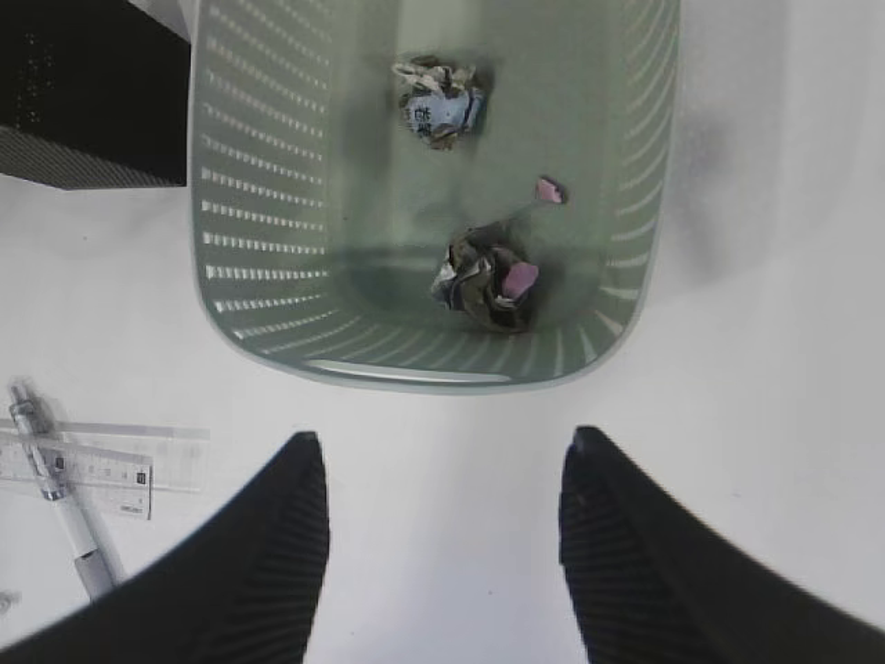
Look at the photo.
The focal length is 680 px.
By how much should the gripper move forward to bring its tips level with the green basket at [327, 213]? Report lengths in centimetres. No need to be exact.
About 20 centimetres.
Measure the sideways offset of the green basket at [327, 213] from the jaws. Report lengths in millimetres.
For the green basket at [327, 213]: 47 millimetres left.
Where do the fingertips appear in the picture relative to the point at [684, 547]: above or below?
The fingertips appear above the point at [684, 547] in the picture.
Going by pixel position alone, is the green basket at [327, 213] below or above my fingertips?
In the image, the green basket at [327, 213] is above the fingertips.
